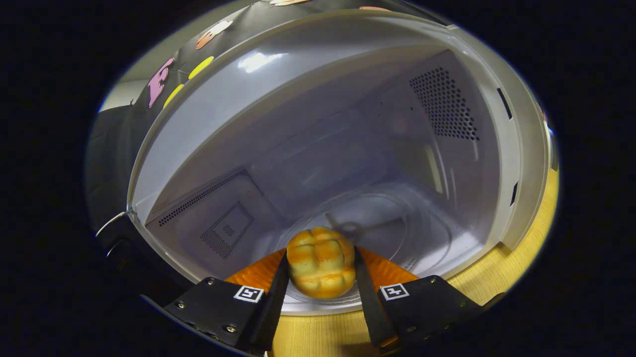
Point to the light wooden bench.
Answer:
(527, 258)

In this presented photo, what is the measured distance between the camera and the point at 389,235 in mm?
166

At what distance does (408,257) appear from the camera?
0.414 ft

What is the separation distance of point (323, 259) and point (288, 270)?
30 mm

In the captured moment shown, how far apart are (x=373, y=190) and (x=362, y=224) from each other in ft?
0.24

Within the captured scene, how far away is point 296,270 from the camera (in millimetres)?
103

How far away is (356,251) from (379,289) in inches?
2.46

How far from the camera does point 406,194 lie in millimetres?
202

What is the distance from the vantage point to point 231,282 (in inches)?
2.50

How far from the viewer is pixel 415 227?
15.2cm

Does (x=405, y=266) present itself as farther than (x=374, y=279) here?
Yes

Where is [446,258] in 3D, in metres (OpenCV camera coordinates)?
(0.109, 0.074, 0.097)

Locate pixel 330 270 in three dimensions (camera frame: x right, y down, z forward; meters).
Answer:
(0.006, 0.069, 0.099)

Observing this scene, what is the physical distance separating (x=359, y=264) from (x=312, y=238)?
0.147 feet

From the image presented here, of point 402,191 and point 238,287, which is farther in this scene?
point 402,191

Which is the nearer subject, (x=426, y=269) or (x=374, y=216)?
(x=426, y=269)

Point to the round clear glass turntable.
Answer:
(422,233)

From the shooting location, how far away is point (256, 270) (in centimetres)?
9.0

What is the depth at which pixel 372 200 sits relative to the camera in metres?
0.24
